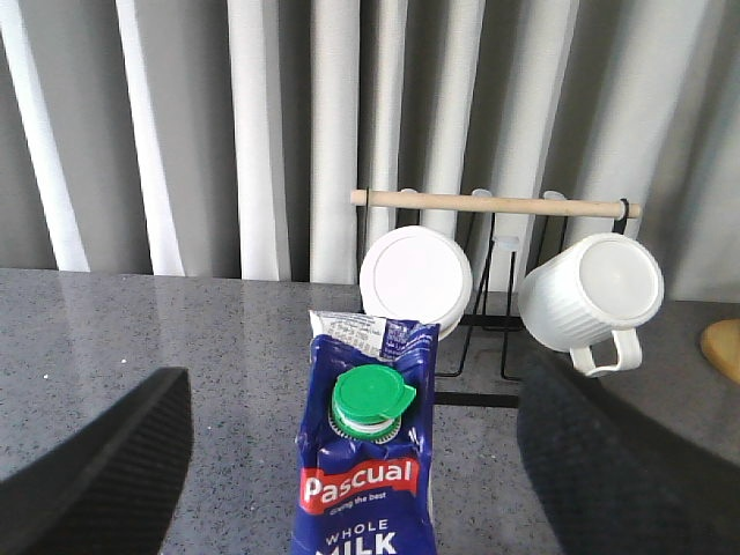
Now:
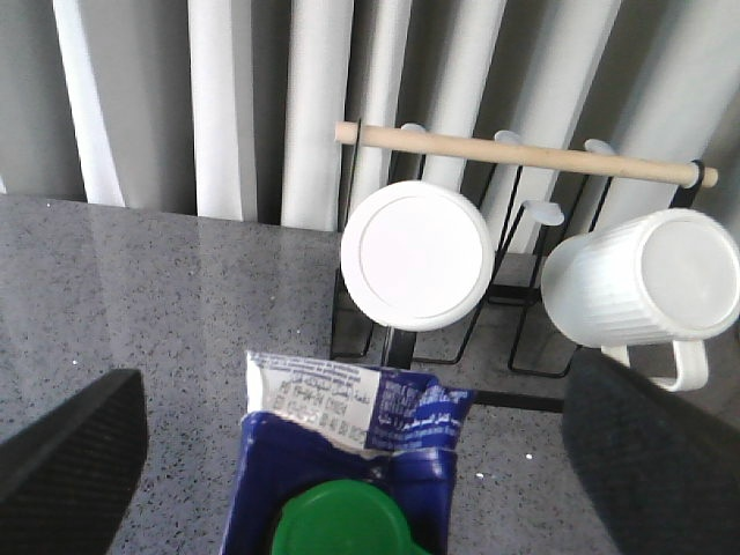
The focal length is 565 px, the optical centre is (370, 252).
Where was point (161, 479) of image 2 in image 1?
[236, 467]
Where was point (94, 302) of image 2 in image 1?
[169, 347]
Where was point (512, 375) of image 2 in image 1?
[506, 384]
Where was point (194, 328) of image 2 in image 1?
[249, 362]
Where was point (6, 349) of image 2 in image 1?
[108, 384]
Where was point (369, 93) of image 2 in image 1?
[374, 170]
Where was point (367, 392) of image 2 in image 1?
[379, 329]
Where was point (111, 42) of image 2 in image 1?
[178, 149]
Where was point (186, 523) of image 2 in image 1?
[258, 495]
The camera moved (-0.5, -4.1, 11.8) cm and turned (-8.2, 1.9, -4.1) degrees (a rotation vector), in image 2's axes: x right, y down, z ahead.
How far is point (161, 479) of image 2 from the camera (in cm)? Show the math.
In image 1: (236, 467)
Lens distortion: small
Without the rotation = (236, 467) rotated by (8.2, -1.9, 4.1) degrees = (210, 370)
Shift in y = 370 - 479 = -109 px
Pixels from centre = 370 - 252 = 118 px
Depth = (focal length * move down - pixels from centre * move ahead) / shift = (565 * (-4.1) - 118 * 11.8) / (-109) = (-2316.5 - 1392.4) / (-109) = -3708.9 / (-109) = 34.0 cm
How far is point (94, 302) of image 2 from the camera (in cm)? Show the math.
In image 1: (169, 347)
Lens distortion: small
Without the rotation = (169, 347) rotated by (8.2, -1.9, 4.1) degrees = (147, 251)
Shift in x = 147 - 94 = 53 px
Pixels from centre = 147 - 370 = -223 px
Depth = (focal length * move right - pixels from centre * move ahead) / shift = (565 * (-0.5) - (-223) * 11.8) / 53 = (-282.5 - (-2631.4)) / 53 = 2348.9 / 53 = 44.3 cm
